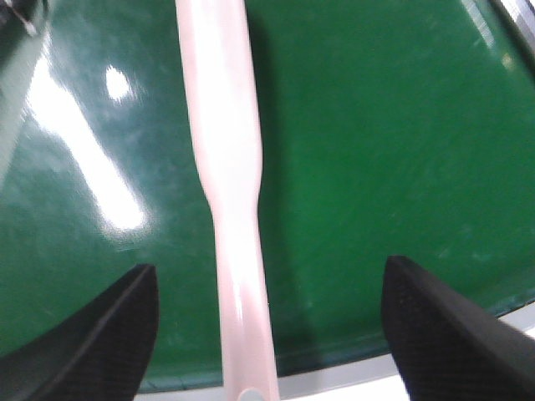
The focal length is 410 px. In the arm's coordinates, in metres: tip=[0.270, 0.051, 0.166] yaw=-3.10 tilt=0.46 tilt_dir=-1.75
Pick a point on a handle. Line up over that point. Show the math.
Handle: pixel (212, 25)
Going straight down, the gripper lands at: (247, 261)
Gap right in the picture ≈ -0.020 m
Gap up in the picture ≈ 0.127 m
Picture right, in the arm's axes = (cos(yaw), sin(yaw)) = (cos(-3.10), sin(-3.10)) = (-0.999, -0.042)
Picture up, in the arm's axes = (-sin(yaw), cos(yaw)) = (0.042, -0.999)
Move = gap right × picture right + gap up × picture up = -0.020 × (-0.999, -0.042) + 0.127 × (0.042, -0.999) = (0.025, -0.126) m
Target = tip + move = (0.270, 0.051) + (0.025, -0.126) = (0.295, -0.075) m
Distance to move = √(0.025² + (-0.126)²) = 0.128 m
Already lined up (within 0.02 m)? 0.128 ≥ 0.02, so no
